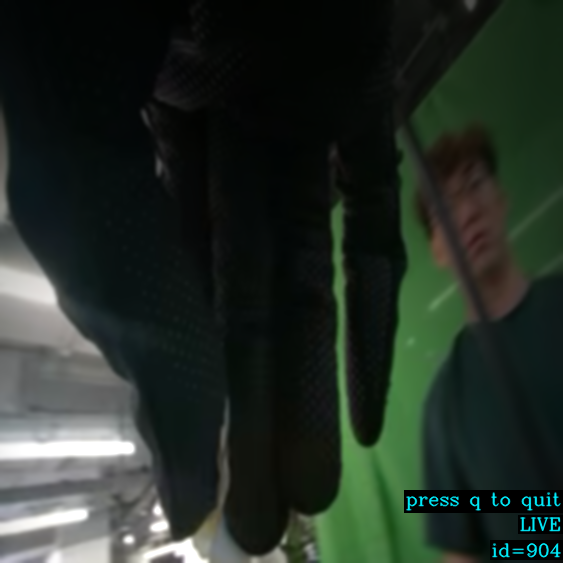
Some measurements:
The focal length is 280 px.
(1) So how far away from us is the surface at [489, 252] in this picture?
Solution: ~66.6 centimetres
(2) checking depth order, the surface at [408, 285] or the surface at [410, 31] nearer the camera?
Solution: The surface at [408, 285]
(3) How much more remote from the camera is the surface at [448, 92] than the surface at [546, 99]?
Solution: ~22.8 centimetres
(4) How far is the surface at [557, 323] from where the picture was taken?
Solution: ~62.0 centimetres
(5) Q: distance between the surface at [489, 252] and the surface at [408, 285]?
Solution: ~61.5 centimetres
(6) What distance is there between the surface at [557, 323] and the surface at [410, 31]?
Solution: ~212.4 centimetres
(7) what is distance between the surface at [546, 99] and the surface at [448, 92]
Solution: ~33.9 centimetres
